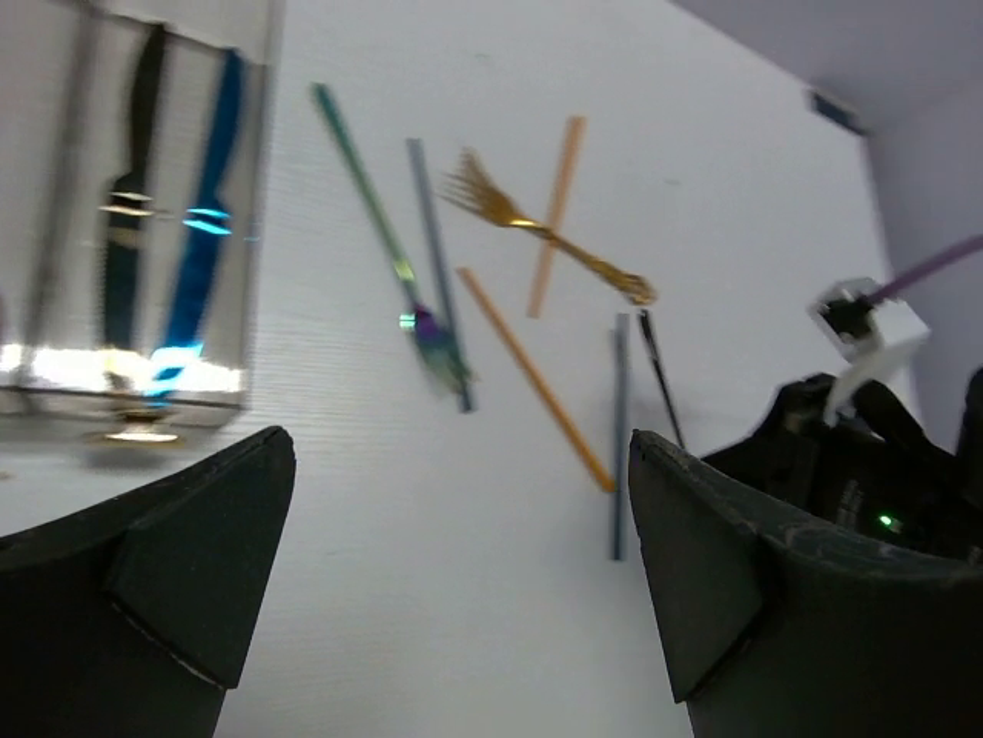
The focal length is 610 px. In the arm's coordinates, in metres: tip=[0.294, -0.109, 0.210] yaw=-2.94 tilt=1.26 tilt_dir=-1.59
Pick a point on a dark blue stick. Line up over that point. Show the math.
Dark blue stick: at (418, 162)
Where the gripper would land: (256, 504)
Gap right in the image ≈ 0.078 m
Gap up in the image ≈ 0.230 m
Image right, in the arm's axes = (cos(yaw), sin(yaw)) = (cos(-2.94), sin(-2.94)) = (-0.980, -0.200)
Image up, in the arm's axes = (-sin(yaw), cos(yaw)) = (0.200, -0.980)
Move = gap right × image right + gap up × image up = 0.078 × (-0.980, -0.200) + 0.230 × (0.200, -0.980) = (-0.030, -0.241) m
Goal = tip + move = (0.294, -0.109) + (-0.030, -0.241) = (0.264, -0.350) m
Distance to move = √((-0.030)² + (-0.241)²) = 0.243 m
Already lined up (within 0.02 m)? 0.243 ≥ 0.02, so no
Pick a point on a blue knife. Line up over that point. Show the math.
Blue knife: at (209, 219)
Where the gripper would land: (256, 504)
Gap right in the image ≈ -0.043 m
Gap up in the image ≈ 0.149 m
Image right, in the arm's axes = (cos(yaw), sin(yaw)) = (cos(-2.94), sin(-2.94)) = (-0.980, -0.200)
Image up, in the arm's axes = (-sin(yaw), cos(yaw)) = (0.200, -0.980)
Move = gap right × image right + gap up × image up = -0.043 × (-0.980, -0.200) + 0.149 × (0.200, -0.980) = (0.072, -0.137) m
Goal = tip + move = (0.294, -0.109) + (0.072, -0.137) = (0.366, -0.246) m
Distance to move = √(0.072² + (-0.137)²) = 0.155 m
Already lined up (within 0.02 m)? 0.155 ≥ 0.02, so no
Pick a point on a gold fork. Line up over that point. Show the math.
Gold fork: at (469, 188)
Where the gripper would land: (256, 504)
Gap right in the image ≈ 0.117 m
Gap up in the image ≈ 0.224 m
Image right, in the arm's axes = (cos(yaw), sin(yaw)) = (cos(-2.94), sin(-2.94)) = (-0.980, -0.200)
Image up, in the arm's axes = (-sin(yaw), cos(yaw)) = (0.200, -0.980)
Move = gap right × image right + gap up × image up = 0.117 × (-0.980, -0.200) + 0.224 × (0.200, -0.980) = (-0.070, -0.243) m
Goal = tip + move = (0.294, -0.109) + (-0.070, -0.243) = (0.224, -0.352) m
Distance to move = √((-0.070)² + (-0.243)²) = 0.253 m
Already lined up (within 0.02 m)? 0.253 ≥ 0.02, so no
